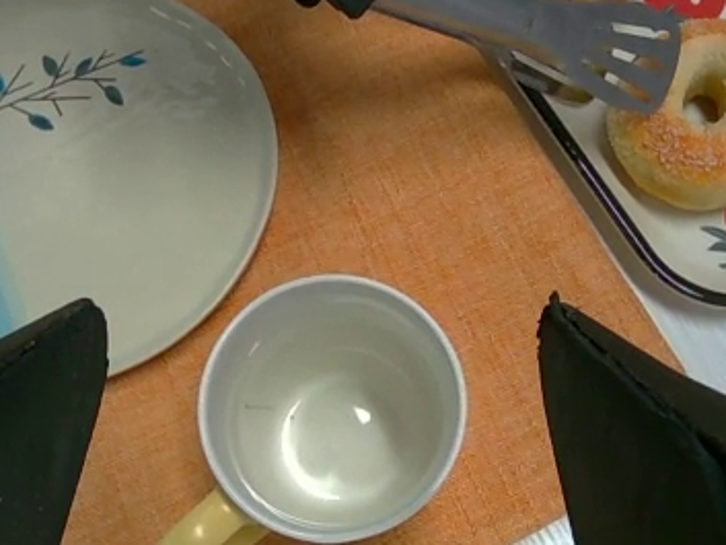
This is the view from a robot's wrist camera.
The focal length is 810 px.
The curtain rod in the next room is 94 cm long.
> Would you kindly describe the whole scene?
A pale plate with a blue leafy sprig design and a mug with a yellow handle sit on an orange cloth. At the upper right, a dark-rimmed tray holds a ring-shaped baked item, with a grey slotted utensil reaching over it. Dark gripper fingers show at the left and right edges.
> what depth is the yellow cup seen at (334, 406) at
13.2in.
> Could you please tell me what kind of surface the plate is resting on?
An orange woven-look cloth
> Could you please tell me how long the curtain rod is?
94 cm
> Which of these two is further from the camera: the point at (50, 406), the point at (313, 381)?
Farther: the point at (313, 381)
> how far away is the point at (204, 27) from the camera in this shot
I'd estimate 15.5in.
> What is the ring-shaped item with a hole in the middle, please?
A bagel or doughnut
